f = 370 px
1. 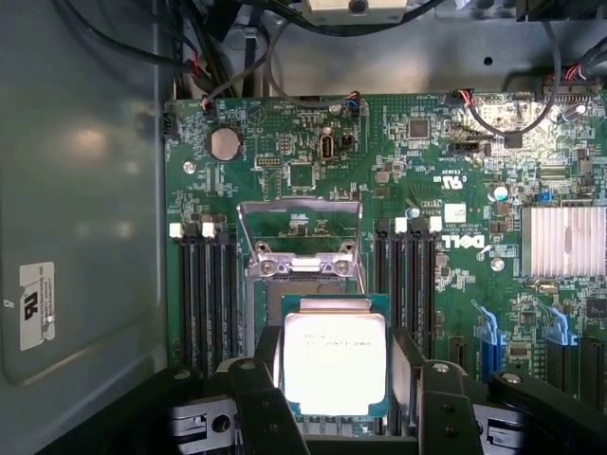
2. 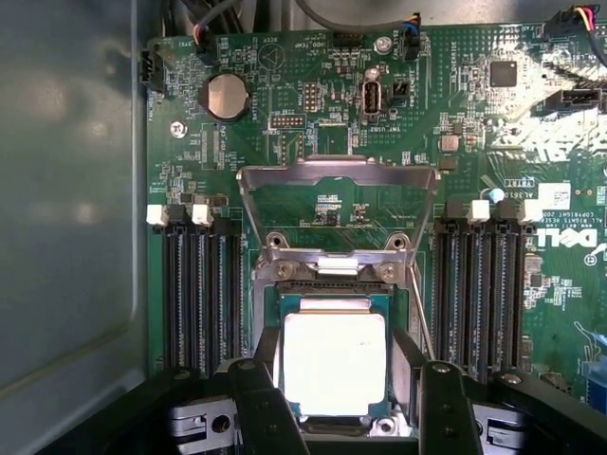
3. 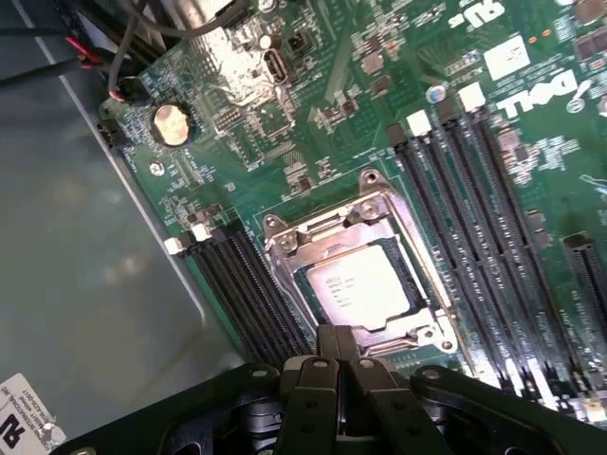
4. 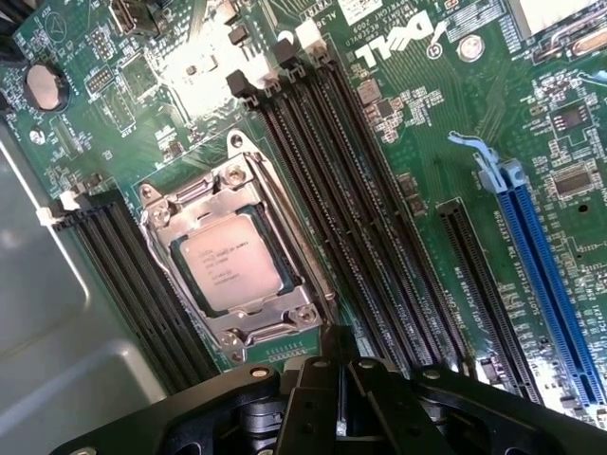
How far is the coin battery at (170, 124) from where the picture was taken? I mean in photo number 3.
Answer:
7.3 inches
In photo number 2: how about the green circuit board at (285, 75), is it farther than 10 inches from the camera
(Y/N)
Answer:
N
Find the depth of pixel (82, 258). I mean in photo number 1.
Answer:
6.4 inches
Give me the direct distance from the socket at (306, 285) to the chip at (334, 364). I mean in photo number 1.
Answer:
3.8 inches
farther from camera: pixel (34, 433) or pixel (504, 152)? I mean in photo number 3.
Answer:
Pixel (504, 152)
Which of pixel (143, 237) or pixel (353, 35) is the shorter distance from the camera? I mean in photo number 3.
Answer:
Pixel (353, 35)
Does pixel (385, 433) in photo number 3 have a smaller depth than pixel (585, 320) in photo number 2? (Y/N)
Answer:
Y
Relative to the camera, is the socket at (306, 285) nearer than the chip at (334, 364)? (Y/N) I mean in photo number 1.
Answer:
N
